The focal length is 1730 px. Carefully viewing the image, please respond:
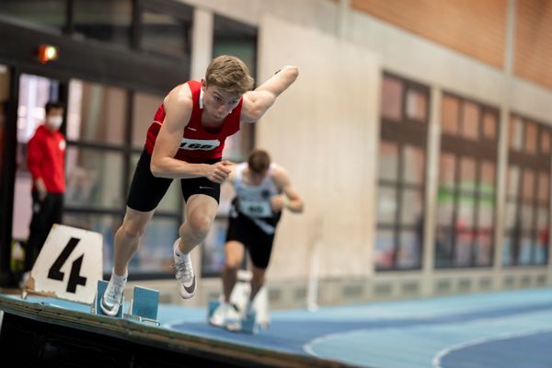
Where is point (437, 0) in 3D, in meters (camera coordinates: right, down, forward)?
(3.29, -3.74, 35.30)

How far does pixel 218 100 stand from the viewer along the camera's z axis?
9.26 metres

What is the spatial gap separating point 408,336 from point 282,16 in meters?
6.76

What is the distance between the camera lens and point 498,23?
40.7 m

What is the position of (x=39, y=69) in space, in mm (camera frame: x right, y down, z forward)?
(-2645, -1279, 19331)

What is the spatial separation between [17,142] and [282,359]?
11.6 meters

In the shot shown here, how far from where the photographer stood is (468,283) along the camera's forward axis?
39035 mm

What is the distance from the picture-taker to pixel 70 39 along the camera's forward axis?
20063 mm

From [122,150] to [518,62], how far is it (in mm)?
22954

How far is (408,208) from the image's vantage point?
3450cm

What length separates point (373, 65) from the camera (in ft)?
102

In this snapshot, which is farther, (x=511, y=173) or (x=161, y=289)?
(x=511, y=173)

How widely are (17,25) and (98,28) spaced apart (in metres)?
2.22

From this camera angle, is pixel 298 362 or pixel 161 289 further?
pixel 161 289

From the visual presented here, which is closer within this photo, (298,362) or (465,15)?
(298,362)

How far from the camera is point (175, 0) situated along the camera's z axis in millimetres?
22732

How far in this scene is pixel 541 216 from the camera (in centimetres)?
4592

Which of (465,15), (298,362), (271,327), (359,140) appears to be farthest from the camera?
(465,15)

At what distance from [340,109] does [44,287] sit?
57.2 ft

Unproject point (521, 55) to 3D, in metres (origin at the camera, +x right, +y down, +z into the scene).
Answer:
(6.12, -3.20, 43.20)

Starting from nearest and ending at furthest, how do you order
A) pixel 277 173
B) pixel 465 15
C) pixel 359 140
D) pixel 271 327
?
pixel 277 173, pixel 271 327, pixel 359 140, pixel 465 15

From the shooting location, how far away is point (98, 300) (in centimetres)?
1143

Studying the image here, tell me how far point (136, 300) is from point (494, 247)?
3115 centimetres
